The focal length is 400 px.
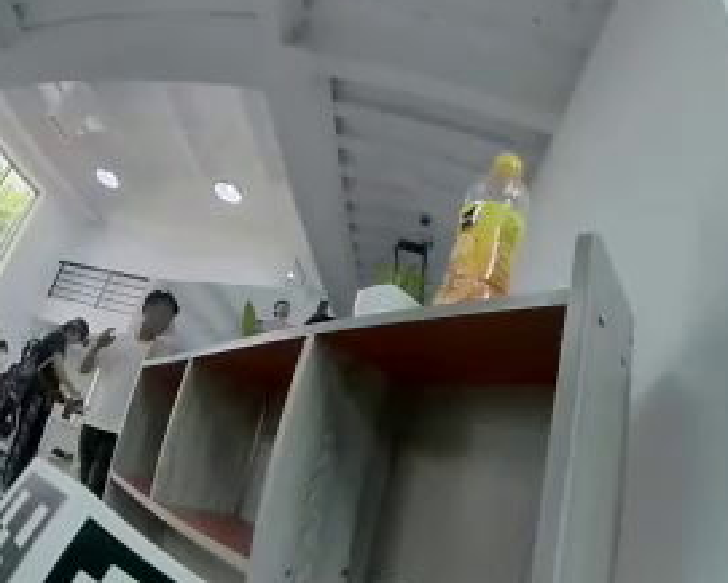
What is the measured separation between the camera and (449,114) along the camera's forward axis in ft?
7.068

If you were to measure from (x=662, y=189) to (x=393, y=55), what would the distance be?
1732 millimetres

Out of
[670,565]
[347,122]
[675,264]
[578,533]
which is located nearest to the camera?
[578,533]

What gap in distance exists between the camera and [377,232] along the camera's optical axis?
3.267m

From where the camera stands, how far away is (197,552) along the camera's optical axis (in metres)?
0.647

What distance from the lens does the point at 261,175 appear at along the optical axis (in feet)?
12.147

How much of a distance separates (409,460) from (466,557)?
122mm

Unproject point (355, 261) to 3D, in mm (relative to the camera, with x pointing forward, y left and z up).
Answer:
(3699, 68, 248)

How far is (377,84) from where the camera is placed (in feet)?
6.224

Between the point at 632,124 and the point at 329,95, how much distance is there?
1.895m

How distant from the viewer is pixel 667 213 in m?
0.389

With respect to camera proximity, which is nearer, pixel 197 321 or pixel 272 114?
pixel 272 114

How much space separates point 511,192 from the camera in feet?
1.228

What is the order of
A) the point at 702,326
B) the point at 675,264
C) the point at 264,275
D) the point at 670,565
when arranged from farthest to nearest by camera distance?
1. the point at 264,275
2. the point at 675,264
3. the point at 702,326
4. the point at 670,565

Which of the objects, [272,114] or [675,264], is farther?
[272,114]

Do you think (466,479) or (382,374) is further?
(382,374)

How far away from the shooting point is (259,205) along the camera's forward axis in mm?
4046

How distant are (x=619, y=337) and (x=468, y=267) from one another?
0.137 m

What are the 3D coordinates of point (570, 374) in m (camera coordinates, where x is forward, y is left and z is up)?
(0.191, -0.105, -0.041)

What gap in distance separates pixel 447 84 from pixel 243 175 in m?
2.411

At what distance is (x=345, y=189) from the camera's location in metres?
2.977

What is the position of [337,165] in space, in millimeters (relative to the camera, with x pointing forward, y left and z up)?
(2734, 187, 779)

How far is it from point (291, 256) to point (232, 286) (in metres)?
0.856
